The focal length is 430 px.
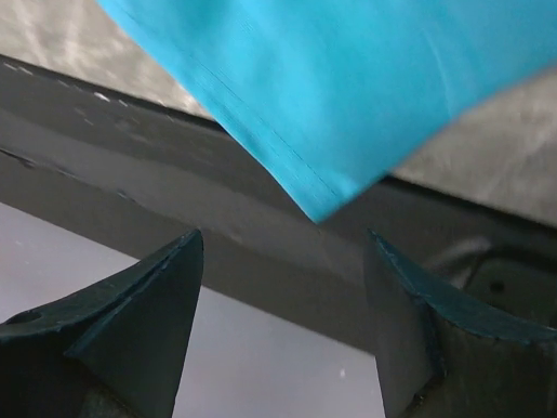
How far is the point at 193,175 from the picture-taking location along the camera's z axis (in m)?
0.22

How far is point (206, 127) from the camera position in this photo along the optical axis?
0.667 feet

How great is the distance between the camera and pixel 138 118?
21.8 cm

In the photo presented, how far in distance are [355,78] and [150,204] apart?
0.15 meters

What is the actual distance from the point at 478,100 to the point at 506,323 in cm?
9.5

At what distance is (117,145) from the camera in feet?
0.77

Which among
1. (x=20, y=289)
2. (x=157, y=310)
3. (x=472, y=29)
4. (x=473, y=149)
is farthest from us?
(x=20, y=289)

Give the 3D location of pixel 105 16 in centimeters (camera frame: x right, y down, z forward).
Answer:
(-7.9, -8.7, 19.1)

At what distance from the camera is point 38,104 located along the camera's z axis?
24.5cm

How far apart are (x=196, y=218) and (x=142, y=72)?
83 millimetres

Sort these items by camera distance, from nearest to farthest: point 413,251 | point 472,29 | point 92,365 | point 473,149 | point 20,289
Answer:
point 92,365, point 472,29, point 473,149, point 413,251, point 20,289

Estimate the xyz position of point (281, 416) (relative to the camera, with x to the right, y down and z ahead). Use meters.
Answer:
(0.003, 0.163, 0.340)

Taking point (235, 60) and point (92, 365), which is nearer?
point (92, 365)

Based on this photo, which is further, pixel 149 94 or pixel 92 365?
pixel 149 94

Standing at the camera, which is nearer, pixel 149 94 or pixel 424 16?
pixel 424 16

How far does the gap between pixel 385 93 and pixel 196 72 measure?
81 millimetres

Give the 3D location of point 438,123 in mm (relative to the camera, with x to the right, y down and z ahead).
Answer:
(59, -31, 153)

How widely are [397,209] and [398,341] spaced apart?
0.309 ft

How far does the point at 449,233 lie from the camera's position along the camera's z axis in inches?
7.05

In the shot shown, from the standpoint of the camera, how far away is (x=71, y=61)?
0.22 metres

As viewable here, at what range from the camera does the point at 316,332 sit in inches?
10.15

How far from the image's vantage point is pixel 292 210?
0.684 feet

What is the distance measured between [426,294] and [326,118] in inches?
3.84
